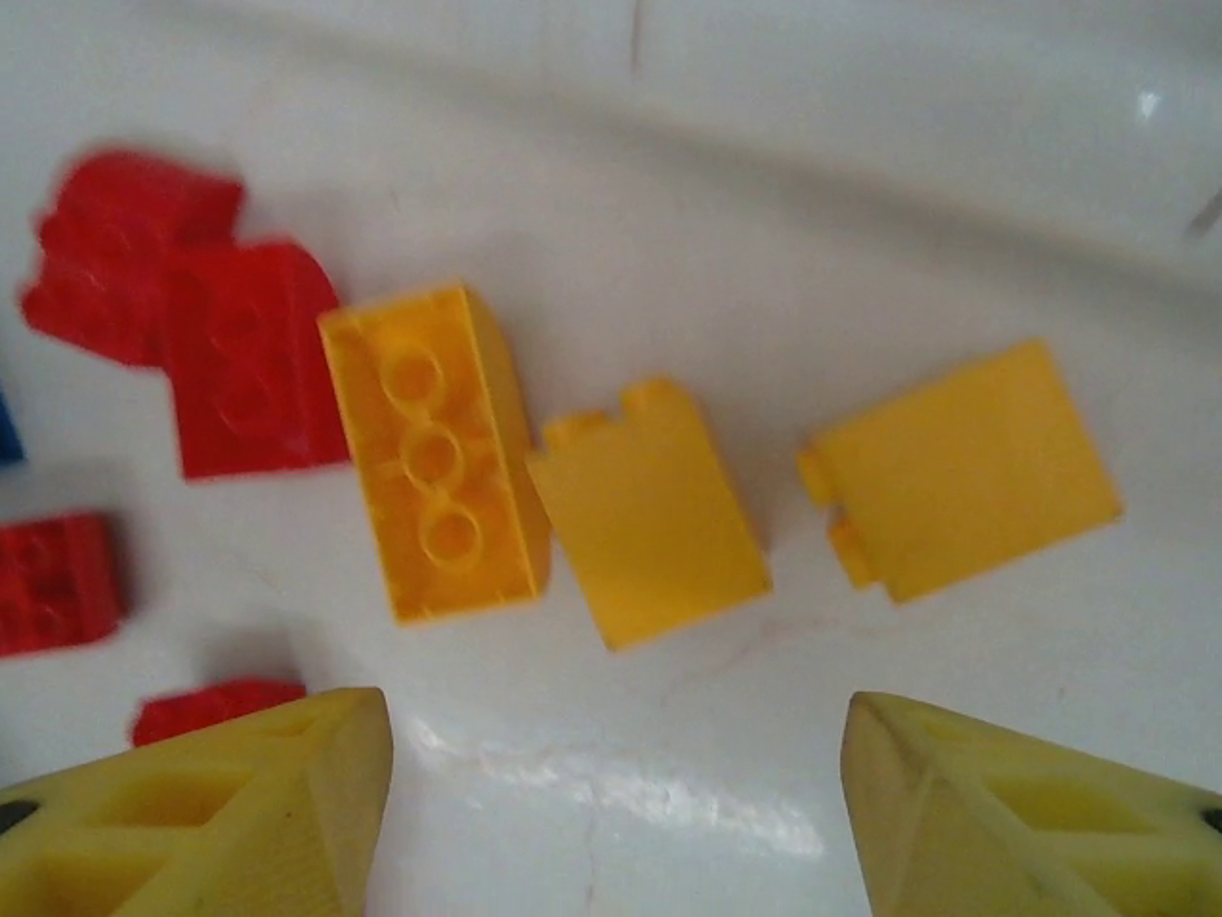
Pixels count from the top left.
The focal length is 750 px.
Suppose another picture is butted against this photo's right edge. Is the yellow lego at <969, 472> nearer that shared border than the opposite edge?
Yes.

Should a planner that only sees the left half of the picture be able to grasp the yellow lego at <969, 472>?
No.

